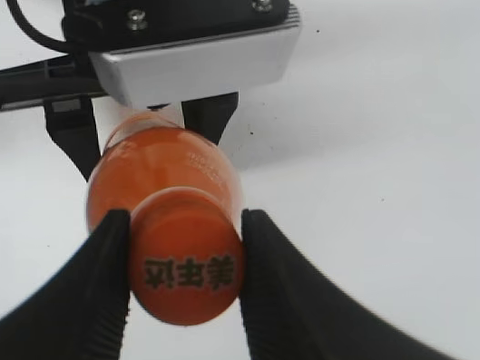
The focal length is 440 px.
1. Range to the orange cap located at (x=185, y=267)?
0.112m
